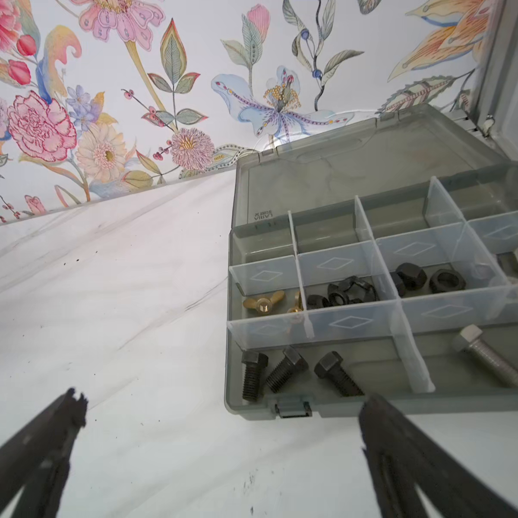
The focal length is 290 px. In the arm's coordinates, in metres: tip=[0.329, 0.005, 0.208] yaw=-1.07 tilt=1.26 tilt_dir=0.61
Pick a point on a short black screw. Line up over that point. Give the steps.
Short black screw: pixel (329, 371)
Where the gripper would land: (297, 489)
Gap right in the image ≈ 0.045 m
Gap up in the image ≈ 0.070 m
Image right, in the arm's axes = (cos(yaw), sin(yaw)) = (cos(-1.07), sin(-1.07)) = (0.480, -0.877)
Image up, in the arm's axes = (-sin(yaw), cos(yaw)) = (0.877, 0.480)
Move = gap right * image right + gap up * image up = 0.045 * (0.480, -0.877) + 0.070 * (0.877, 0.480) = (0.083, -0.006) m
Target = tip + move = (0.329, 0.005) + (0.083, -0.006) = (0.412, -0.001) m
Distance to move = sqrt(0.083^2 + (-0.006)^2) = 0.083 m
Lined up before moving (within 0.02 m)? 0.083 >= 0.02, so no
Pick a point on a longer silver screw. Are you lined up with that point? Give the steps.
Longer silver screw: pixel (467, 342)
Where the gripper would land: (297, 489)
Gap right in the image ≈ 0.150 m
Gap up in the image ≈ 0.075 m
Image right, in the arm's axes = (cos(yaw), sin(yaw)) = (cos(-1.07), sin(-1.07)) = (0.480, -0.877)
Image up, in the arm's axes = (-sin(yaw), cos(yaw)) = (0.877, 0.480)
Move = gap right * image right + gap up * image up = 0.150 * (0.480, -0.877) + 0.075 * (0.877, 0.480) = (0.138, -0.096) m
Target = tip + move = (0.329, 0.005) + (0.138, -0.096) = (0.467, -0.091) m
Distance to move = sqrt(0.138^2 + (-0.096)^2) = 0.168 m
Lined up (within 0.02 m)? 0.168 >= 0.02, so no
